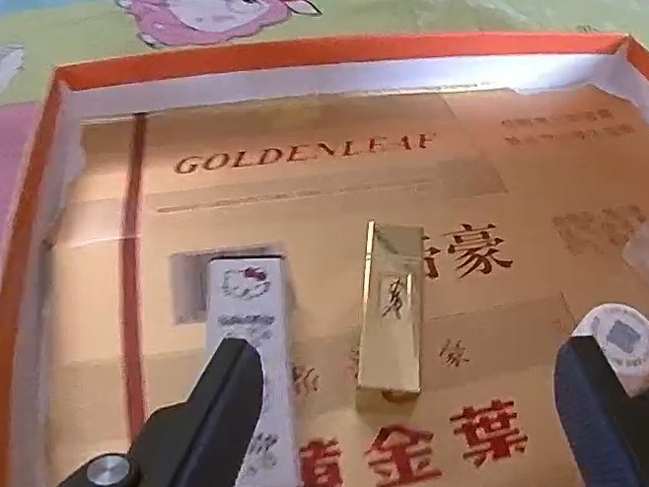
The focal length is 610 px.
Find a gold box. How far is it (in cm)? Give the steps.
Location: (390, 313)
Edges: (362, 310), (422, 312)
Span in the image = sqrt((422 - 362)^2 + (312 - 310)^2) = 60 px
Real span ≈ 1.8 cm
Distance = focal length * real span / span in the image = 610 * 1.8 / 60 = 18.3 cm
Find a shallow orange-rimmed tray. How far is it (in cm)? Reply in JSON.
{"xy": [25, 253], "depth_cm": 17.3}
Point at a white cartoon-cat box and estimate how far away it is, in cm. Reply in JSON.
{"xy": [248, 297], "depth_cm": 17.9}
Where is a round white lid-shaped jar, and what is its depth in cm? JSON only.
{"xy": [623, 337], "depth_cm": 18.8}
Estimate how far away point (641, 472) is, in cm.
7.5
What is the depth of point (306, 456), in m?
0.159
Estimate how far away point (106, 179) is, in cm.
22.8
